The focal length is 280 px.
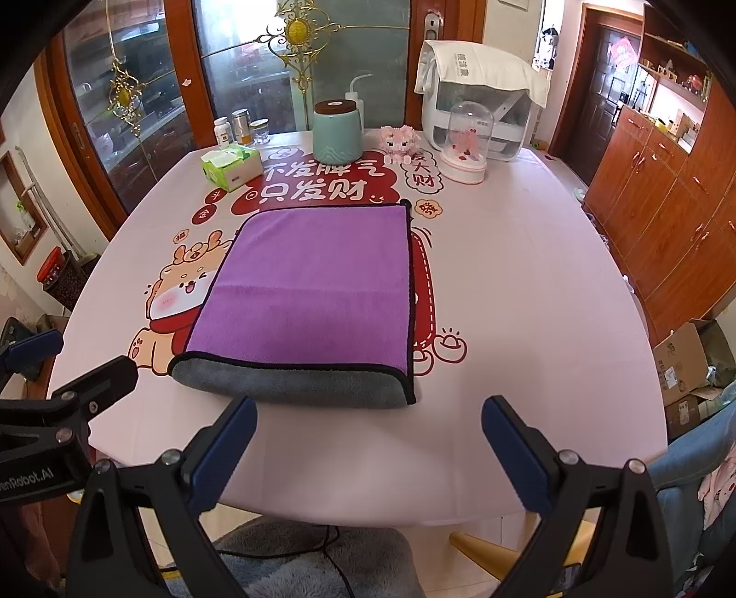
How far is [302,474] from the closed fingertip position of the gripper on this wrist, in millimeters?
185

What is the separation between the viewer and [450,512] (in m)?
0.23

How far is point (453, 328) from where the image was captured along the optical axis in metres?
0.34

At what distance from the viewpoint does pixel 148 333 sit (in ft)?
1.08

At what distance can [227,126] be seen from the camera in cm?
61.0

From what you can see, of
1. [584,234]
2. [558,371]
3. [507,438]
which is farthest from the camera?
[584,234]

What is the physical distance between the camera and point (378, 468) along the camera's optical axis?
0.827 ft

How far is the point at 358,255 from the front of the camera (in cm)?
39.6

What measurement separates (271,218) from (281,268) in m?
0.13

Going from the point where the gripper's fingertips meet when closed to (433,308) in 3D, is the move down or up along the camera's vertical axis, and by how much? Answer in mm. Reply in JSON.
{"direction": "up", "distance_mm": 45}

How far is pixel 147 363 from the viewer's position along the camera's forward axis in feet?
1.00

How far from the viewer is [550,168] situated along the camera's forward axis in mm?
2178

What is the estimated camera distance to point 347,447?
0.26 metres

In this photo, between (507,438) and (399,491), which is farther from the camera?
(399,491)

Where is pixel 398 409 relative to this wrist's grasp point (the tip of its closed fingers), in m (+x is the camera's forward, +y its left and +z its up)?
(0.156, -0.030, -0.063)

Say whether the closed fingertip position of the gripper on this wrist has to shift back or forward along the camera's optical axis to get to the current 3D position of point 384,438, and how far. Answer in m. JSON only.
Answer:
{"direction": "forward", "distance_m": 0.140}

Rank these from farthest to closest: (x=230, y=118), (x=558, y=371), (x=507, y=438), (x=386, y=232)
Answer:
(x=230, y=118) → (x=386, y=232) → (x=558, y=371) → (x=507, y=438)

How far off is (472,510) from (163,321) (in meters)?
0.47

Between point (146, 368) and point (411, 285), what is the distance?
39.4cm

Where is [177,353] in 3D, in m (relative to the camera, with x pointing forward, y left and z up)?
(0.315, 0.258, -0.051)

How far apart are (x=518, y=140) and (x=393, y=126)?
0.38 metres

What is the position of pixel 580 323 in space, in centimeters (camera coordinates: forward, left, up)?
(34.0, -32.1, -1.2)

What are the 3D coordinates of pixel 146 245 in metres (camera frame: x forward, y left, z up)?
(0.438, 0.462, 0.145)

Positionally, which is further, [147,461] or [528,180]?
[528,180]

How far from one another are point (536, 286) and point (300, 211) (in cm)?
40.7

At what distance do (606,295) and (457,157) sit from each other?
0.40m

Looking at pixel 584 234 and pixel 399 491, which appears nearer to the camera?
pixel 399 491
